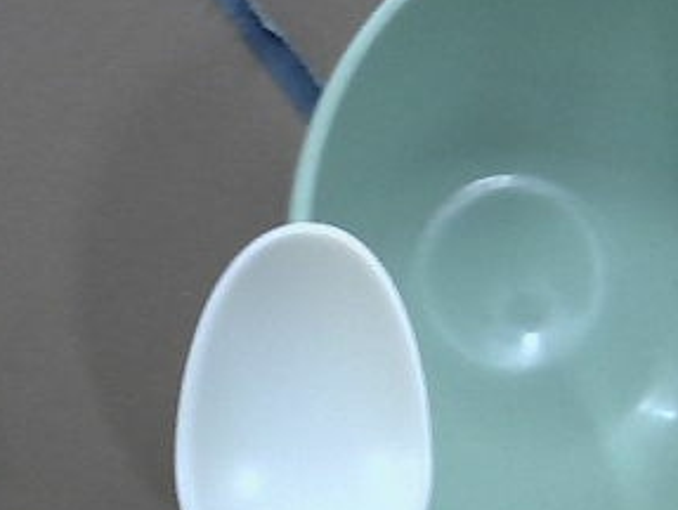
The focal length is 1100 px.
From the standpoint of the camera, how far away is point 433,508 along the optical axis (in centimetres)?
22.8

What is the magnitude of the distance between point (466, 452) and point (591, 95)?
0.084 m

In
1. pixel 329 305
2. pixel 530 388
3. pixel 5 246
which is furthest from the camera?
pixel 530 388

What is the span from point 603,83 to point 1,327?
142mm

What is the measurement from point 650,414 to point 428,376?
51 mm

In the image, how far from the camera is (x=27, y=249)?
23.2 centimetres

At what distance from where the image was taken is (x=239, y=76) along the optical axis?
0.251 metres

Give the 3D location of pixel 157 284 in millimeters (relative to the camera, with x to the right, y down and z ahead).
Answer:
(-40, 6, 239)

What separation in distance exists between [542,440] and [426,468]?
0.079 metres

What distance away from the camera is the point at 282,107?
9.95 inches

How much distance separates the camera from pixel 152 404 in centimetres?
23.4

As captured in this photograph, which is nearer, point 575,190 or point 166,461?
point 166,461

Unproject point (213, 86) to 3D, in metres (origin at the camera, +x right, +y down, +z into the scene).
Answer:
(-0.028, -0.038, 0.249)

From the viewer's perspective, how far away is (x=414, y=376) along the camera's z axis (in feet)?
0.604

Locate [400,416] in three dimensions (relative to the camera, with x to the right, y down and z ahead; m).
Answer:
(0.010, 0.027, 0.181)

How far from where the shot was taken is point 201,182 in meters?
0.245

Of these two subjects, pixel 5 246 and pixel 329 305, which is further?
pixel 5 246

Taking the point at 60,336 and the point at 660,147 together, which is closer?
the point at 60,336

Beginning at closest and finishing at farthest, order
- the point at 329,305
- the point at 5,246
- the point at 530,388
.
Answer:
the point at 329,305 → the point at 5,246 → the point at 530,388

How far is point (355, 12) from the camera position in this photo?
0.261 m

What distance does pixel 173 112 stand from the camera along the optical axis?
0.246 m

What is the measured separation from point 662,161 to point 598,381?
0.171 ft
